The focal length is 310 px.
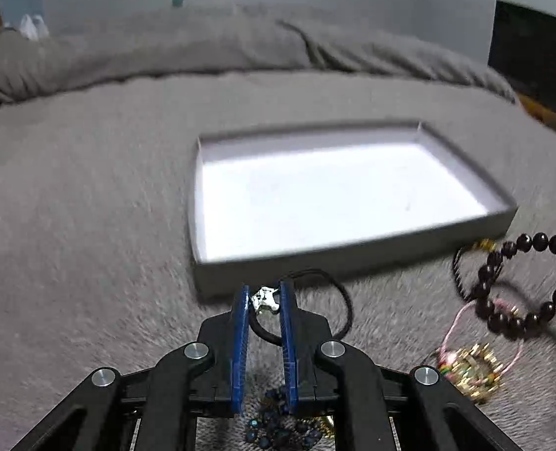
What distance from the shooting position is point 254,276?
0.192 m

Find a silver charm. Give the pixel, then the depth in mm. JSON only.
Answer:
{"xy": [266, 301], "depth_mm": 125}

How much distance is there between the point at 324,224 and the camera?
0.849 feet

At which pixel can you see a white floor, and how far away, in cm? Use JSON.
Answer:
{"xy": [340, 195], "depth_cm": 28.9}

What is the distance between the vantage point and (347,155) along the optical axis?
0.348 m

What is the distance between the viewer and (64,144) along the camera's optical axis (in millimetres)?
370

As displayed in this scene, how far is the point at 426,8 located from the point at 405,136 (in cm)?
238.0

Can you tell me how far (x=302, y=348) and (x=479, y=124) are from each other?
609 millimetres

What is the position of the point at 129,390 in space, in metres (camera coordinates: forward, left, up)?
(0.063, 0.037, -0.043)

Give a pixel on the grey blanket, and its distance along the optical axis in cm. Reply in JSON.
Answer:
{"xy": [68, 237], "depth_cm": 23.0}

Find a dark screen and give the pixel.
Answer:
(545, 57)

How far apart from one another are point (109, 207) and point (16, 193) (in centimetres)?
16.4

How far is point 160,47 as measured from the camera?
606 millimetres

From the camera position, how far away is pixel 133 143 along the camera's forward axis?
0.368 m

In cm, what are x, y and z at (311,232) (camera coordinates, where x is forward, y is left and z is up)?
(25.0, -2.8, -0.6)

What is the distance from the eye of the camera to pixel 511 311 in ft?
0.579

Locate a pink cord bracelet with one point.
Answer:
(485, 351)

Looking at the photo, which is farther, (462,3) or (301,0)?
(301,0)

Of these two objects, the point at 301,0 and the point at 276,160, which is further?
the point at 301,0

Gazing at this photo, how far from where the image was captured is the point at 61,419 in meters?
0.043

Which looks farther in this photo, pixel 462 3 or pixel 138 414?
pixel 462 3

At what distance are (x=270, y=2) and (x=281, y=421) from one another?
7.738 feet
